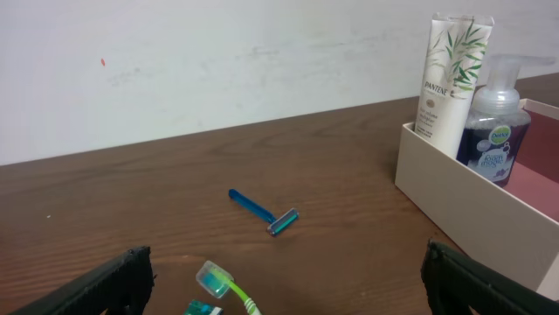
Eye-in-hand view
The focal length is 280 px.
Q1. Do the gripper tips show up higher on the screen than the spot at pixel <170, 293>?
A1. Yes.

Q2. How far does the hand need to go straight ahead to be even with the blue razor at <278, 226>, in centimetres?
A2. Roughly 19 cm ahead of the tips.

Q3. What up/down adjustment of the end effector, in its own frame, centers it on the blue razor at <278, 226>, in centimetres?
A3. The TCP, moving up or down in the gripper's own frame to center on the blue razor at <278, 226>, needs to go 15 cm down.

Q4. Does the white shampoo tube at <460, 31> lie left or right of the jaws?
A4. Right, as far as I can tell.

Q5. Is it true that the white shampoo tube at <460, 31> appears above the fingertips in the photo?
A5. Yes.

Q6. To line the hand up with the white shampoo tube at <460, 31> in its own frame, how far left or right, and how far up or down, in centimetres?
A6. Move the gripper 17 cm to the right and 6 cm up.

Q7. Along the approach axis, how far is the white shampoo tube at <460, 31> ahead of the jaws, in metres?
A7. Something like 0.21 m.

